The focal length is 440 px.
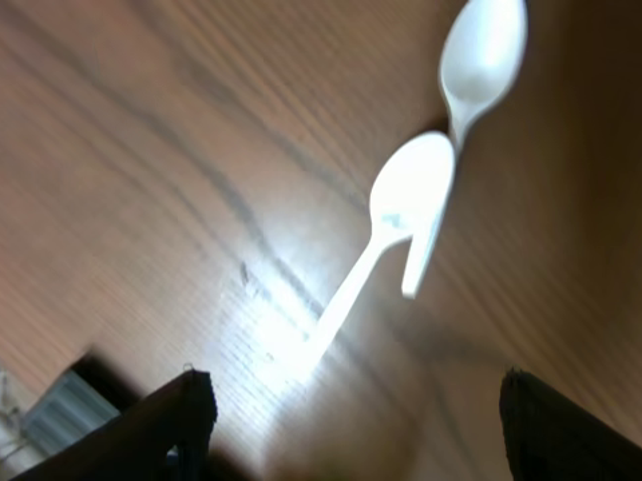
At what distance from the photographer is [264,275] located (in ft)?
0.87

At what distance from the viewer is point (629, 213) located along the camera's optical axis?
8.72 inches

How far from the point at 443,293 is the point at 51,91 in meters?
0.26

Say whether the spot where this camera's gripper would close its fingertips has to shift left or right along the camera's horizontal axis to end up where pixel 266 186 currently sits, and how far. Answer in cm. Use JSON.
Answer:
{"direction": "left", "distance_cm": 3.7}

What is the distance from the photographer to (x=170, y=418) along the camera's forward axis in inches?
3.03

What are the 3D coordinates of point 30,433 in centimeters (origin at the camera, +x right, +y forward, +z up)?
(-19.2, 29.9, -12.8)

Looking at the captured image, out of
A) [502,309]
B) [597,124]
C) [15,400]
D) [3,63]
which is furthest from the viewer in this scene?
[15,400]

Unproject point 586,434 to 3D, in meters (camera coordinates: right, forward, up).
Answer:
(0.040, 0.061, -0.029)

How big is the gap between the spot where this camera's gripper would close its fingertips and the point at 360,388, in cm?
18.6

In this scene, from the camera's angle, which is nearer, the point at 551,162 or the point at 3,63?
the point at 551,162

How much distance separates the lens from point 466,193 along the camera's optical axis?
0.23m

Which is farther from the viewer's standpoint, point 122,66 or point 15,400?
point 15,400

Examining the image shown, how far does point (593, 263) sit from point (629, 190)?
4.4 centimetres

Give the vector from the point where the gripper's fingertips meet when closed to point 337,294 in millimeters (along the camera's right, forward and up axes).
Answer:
(4, 164, 2)

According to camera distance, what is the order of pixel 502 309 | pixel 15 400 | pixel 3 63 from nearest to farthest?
pixel 502 309, pixel 3 63, pixel 15 400

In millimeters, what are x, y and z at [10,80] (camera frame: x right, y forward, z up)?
(-181, 266, 94)

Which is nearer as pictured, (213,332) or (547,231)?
(547,231)

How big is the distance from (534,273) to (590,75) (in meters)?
0.11

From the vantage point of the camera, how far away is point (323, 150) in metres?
0.24

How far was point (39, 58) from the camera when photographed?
0.853 ft

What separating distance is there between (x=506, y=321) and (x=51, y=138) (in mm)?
290

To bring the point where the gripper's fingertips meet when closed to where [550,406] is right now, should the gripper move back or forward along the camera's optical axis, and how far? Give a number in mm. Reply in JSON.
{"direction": "back", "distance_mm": 24}

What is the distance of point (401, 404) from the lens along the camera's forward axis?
0.27 m

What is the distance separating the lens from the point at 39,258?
28.9 centimetres

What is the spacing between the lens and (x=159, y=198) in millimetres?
266

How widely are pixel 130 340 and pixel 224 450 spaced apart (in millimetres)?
98

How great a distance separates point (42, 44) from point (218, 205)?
135 millimetres
